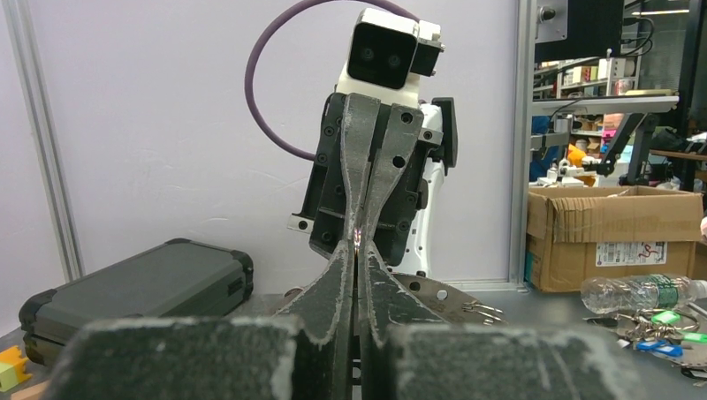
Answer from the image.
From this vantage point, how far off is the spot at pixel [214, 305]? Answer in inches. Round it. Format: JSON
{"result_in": 28}
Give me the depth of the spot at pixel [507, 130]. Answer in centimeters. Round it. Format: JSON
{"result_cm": 78}
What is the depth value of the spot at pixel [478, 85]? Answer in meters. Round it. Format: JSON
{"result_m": 0.76}
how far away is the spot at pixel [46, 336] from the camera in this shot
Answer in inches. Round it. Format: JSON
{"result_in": 23}
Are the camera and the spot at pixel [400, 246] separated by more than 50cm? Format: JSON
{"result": false}
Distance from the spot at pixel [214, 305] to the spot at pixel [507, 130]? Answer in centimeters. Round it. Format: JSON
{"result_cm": 67}
